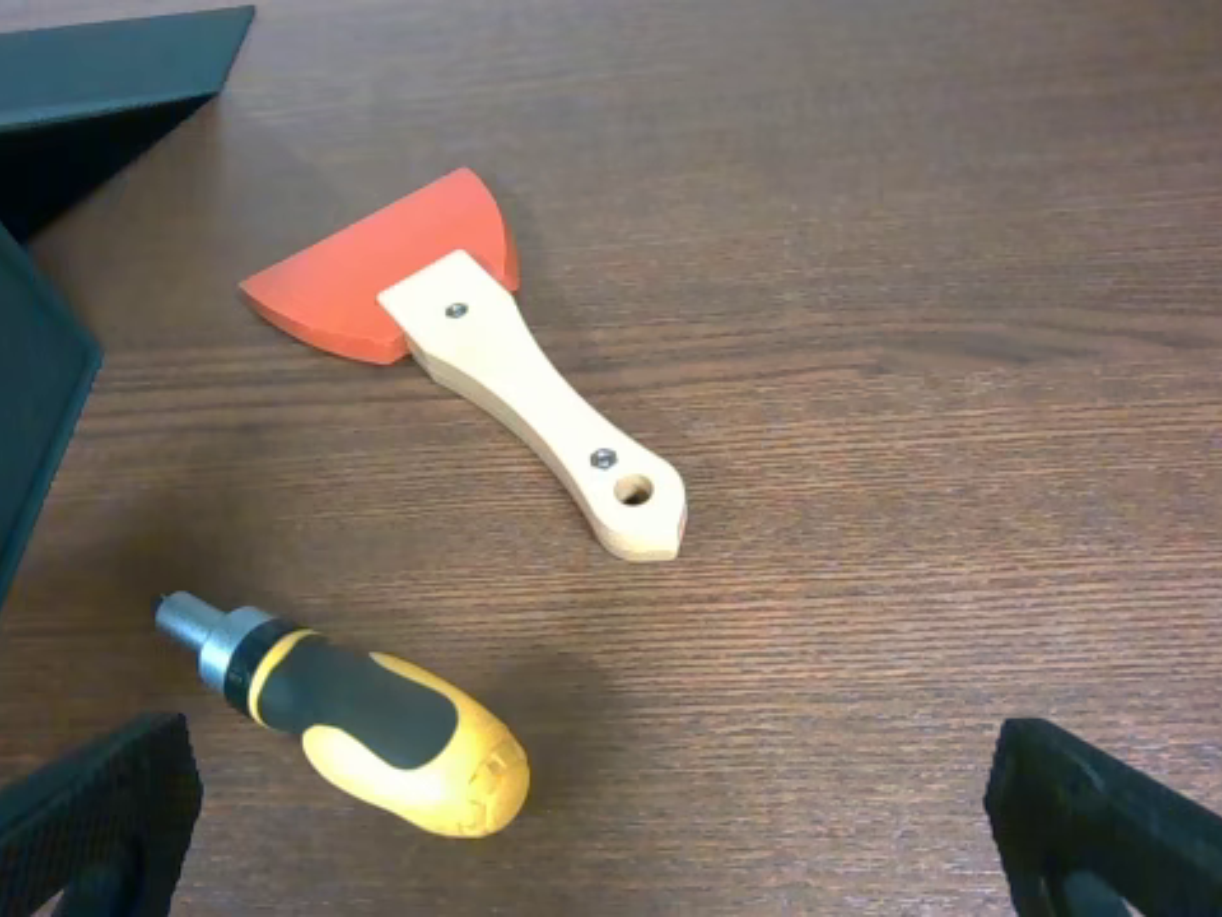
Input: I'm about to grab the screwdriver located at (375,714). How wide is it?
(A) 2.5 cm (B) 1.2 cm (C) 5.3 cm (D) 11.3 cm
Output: (A) 2.5 cm
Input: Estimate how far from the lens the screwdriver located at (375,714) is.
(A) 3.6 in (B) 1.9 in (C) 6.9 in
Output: (C) 6.9 in
